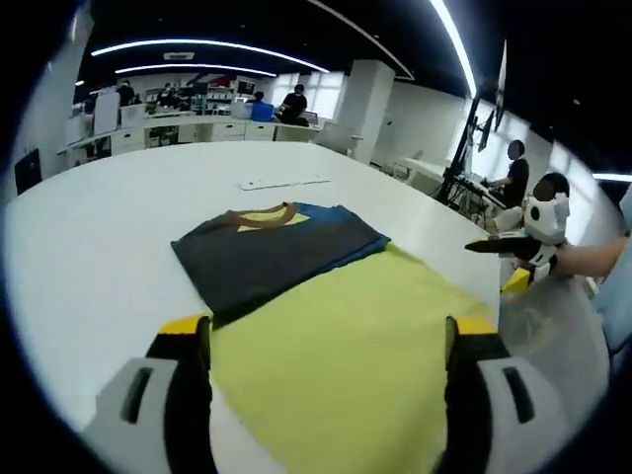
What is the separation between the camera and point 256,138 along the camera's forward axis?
2195mm

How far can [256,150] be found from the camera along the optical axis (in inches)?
30.50

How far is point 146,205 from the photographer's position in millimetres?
300

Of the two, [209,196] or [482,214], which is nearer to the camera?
[209,196]

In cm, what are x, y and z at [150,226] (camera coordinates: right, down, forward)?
(-29.5, -1.0, 26.0)

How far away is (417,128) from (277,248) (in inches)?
197.28

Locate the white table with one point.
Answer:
[99,247]

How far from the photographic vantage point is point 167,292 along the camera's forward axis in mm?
181

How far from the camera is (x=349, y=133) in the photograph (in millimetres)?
2825

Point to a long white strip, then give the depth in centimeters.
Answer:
(281, 182), 52.7 centimeters

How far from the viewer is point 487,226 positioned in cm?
135.4

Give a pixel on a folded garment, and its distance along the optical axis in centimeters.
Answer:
(276, 252), 28.5 centimeters

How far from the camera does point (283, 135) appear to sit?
2.566m

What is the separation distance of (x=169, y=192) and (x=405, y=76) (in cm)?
531.8

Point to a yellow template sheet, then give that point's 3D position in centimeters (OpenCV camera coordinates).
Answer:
[346,336], at (2.2, 10.9, 20.0)

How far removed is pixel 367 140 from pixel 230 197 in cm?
435.0

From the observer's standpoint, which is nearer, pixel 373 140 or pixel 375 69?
pixel 375 69

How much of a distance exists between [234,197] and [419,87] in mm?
5321

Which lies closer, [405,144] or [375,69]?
[375,69]

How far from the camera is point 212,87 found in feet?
13.630

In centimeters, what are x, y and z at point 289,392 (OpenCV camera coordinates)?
(-3.0, 13.5, 13.6)
